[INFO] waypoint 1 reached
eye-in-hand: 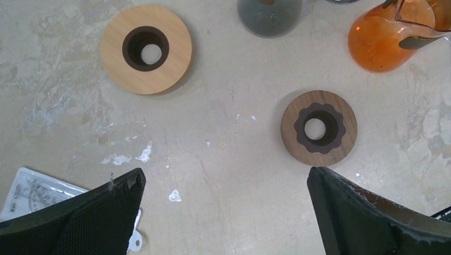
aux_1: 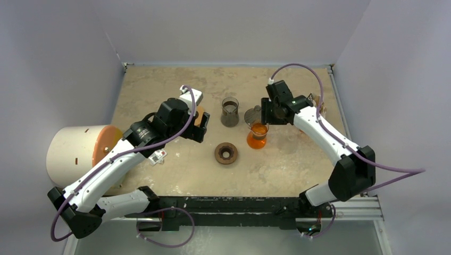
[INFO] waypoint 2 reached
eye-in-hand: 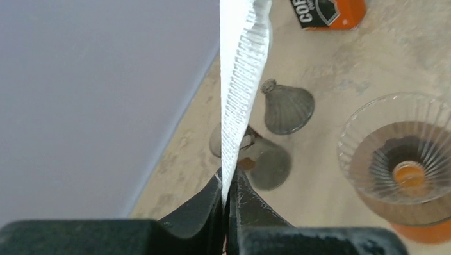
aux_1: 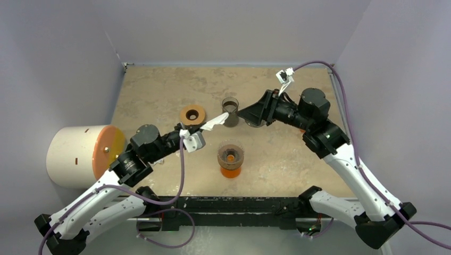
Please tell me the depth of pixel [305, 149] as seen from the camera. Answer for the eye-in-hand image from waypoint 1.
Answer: 13.7 in
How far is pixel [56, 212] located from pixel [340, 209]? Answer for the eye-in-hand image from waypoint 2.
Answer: 23.1 in
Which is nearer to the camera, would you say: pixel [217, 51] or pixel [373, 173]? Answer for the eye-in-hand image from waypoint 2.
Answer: pixel [373, 173]
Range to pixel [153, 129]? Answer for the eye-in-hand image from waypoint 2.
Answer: 29.6 in
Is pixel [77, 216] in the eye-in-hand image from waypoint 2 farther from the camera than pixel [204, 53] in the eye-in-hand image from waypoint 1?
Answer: yes
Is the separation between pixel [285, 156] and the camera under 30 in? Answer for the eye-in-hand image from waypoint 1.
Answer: yes
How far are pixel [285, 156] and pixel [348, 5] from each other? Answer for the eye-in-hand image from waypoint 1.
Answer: 9.3 in
